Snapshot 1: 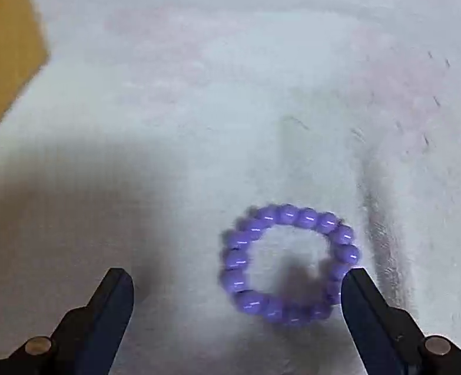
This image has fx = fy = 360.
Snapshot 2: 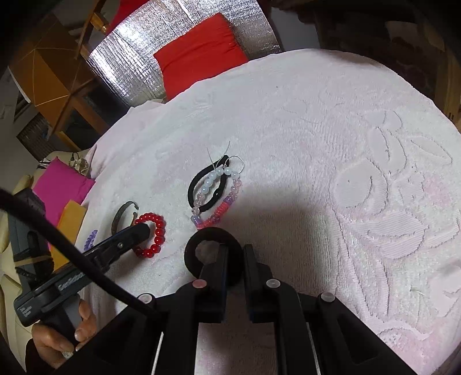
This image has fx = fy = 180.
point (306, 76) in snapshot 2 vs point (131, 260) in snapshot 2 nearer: Point (131, 260) in snapshot 2
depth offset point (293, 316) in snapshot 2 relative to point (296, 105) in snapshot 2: -0.14 m
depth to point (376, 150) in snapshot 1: 0.18 m
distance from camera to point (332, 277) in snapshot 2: 0.09 m
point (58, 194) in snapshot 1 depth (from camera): 0.15 m
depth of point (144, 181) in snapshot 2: 0.26 m
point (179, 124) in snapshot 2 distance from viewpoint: 0.32 m
